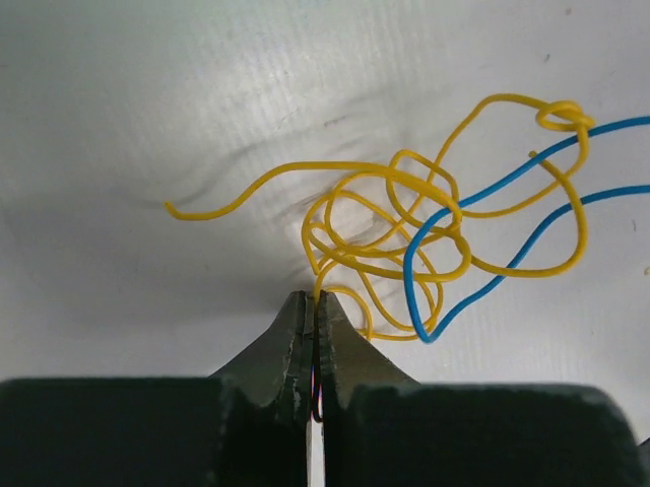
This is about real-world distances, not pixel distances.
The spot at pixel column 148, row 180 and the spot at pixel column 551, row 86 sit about 5.7 inches from each other.
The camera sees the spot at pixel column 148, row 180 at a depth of 4.7 inches.
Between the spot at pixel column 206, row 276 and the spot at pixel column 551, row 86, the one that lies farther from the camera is the spot at pixel column 551, row 86.
